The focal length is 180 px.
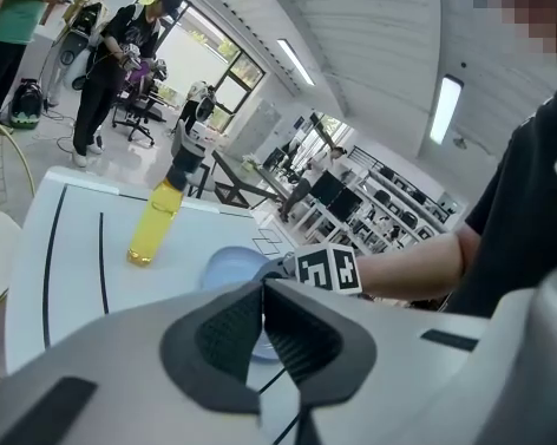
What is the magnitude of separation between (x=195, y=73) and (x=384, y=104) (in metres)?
3.997

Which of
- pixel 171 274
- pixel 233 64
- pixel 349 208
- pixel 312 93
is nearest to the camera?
pixel 171 274

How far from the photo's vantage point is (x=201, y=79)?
302.9cm

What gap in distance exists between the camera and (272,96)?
3888 millimetres

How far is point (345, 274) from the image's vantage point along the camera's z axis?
0.225 metres

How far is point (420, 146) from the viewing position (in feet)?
8.813

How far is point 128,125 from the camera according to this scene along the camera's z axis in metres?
1.836

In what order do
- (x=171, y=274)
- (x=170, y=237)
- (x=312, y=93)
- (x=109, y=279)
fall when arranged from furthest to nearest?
(x=312, y=93)
(x=170, y=237)
(x=171, y=274)
(x=109, y=279)

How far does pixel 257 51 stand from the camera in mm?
2947

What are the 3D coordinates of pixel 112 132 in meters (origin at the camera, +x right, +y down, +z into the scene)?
(-2.178, -1.111, 1.577)

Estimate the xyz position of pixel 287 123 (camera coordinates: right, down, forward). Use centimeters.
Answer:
(29.5, -282.1, 460.3)

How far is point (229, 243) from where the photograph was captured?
467 millimetres

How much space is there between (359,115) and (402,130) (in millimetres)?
1151

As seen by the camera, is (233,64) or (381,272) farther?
(233,64)

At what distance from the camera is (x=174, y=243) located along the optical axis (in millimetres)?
333

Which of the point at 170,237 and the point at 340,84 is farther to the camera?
the point at 340,84

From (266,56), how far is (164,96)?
258.1cm

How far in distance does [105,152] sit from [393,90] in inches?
155.37

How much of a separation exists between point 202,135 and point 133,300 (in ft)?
14.290

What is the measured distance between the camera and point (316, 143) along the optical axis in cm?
438.5

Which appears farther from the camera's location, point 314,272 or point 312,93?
point 312,93

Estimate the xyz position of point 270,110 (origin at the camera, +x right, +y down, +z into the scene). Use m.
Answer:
(-0.159, -2.894, 4.043)

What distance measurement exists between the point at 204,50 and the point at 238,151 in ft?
8.621
